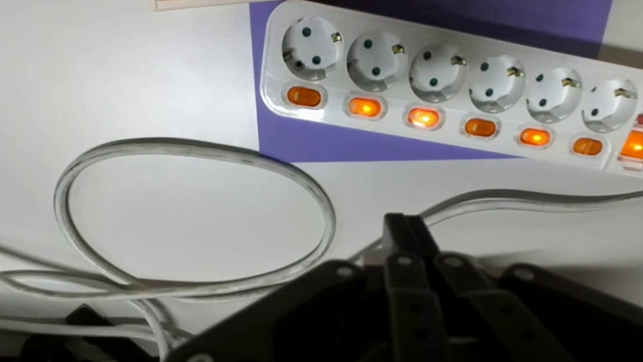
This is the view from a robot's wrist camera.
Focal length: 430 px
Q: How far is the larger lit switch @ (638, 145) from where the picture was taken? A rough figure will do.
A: Estimated at 32 cm.
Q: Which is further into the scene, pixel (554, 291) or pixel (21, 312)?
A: It would be pixel (21, 312).
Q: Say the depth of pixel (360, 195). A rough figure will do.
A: That's 36 cm.
